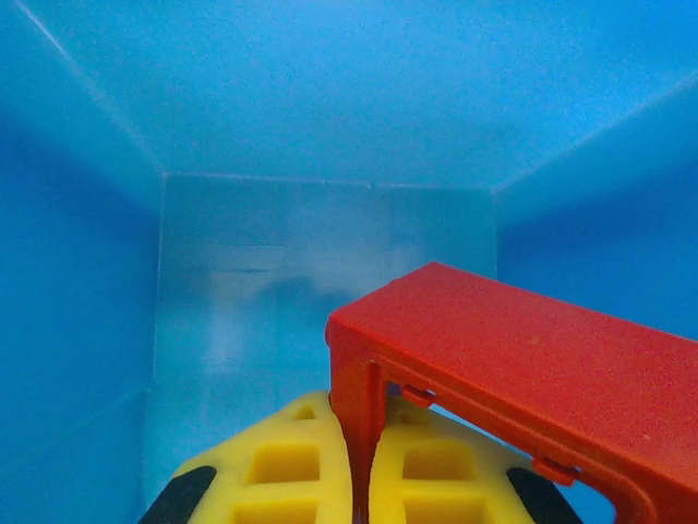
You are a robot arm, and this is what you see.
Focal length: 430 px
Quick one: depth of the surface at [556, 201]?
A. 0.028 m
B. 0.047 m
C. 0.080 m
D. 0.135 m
D. 0.135 m
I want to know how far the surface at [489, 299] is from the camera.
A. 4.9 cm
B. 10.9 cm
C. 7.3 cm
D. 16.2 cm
C. 7.3 cm
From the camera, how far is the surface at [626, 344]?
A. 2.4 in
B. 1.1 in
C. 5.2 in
A. 2.4 in
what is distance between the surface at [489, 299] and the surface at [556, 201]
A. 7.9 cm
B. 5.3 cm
A. 7.9 cm
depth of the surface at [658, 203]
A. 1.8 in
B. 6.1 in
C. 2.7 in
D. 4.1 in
D. 4.1 in
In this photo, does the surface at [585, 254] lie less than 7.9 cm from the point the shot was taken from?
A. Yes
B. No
B. No
